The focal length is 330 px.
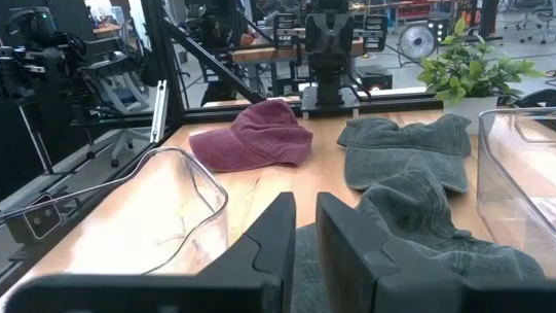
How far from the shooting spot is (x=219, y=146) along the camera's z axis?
1.806 ft

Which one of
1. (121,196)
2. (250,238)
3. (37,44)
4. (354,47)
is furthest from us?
(37,44)

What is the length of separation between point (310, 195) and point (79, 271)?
28.7cm

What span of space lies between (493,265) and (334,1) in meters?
0.447

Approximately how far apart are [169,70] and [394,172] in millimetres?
565

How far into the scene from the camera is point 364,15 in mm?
531

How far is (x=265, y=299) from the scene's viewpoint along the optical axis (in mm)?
36

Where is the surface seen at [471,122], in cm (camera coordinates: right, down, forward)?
(30.0, -5.3, 51.9)

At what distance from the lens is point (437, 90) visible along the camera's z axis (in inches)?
21.45

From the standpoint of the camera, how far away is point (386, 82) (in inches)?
114.76

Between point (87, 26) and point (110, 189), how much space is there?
3.518 m

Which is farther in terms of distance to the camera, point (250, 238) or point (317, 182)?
point (317, 182)

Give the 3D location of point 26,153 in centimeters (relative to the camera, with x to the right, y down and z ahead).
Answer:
(-206.9, -2.1, 268.5)

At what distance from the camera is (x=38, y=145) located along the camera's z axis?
9.220ft

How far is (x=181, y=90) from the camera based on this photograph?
2.603 ft

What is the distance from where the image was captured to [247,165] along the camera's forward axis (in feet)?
1.776

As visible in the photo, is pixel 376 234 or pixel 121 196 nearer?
pixel 376 234

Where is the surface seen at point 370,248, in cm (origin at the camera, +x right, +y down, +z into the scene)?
(1.9, 1.9, 7.0)

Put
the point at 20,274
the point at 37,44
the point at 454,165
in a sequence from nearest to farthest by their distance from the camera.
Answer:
the point at 20,274 < the point at 454,165 < the point at 37,44

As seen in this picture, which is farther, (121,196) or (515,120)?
(515,120)

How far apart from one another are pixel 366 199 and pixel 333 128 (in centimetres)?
37.6

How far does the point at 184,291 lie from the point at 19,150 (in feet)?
10.833

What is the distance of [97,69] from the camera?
86.3 centimetres
